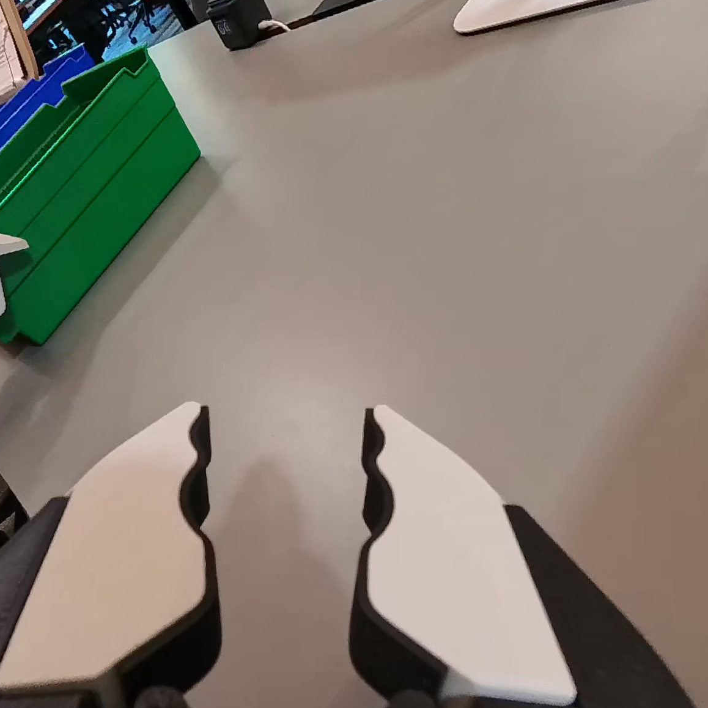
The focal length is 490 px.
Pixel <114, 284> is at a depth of 45.7 cm.
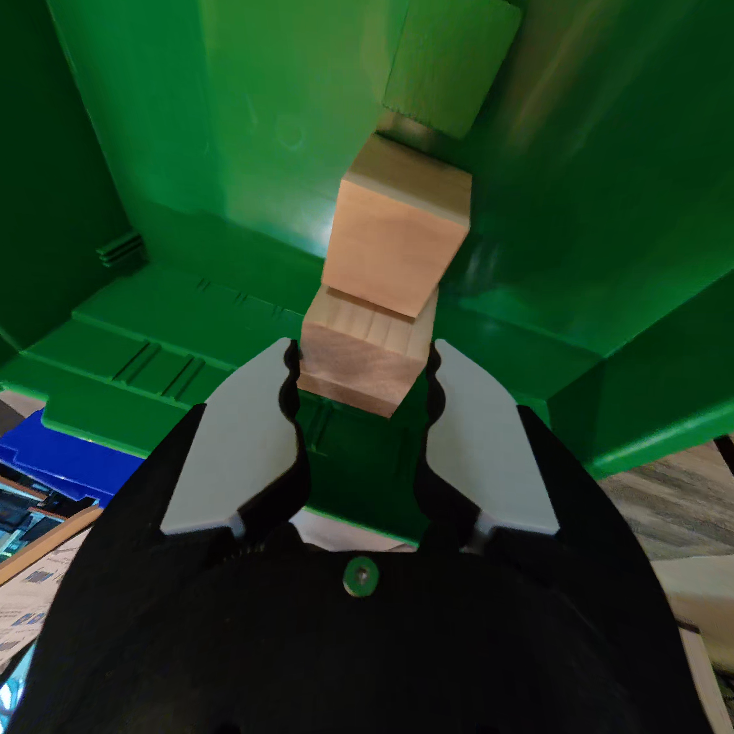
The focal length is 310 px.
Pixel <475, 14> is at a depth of 6.8 cm.
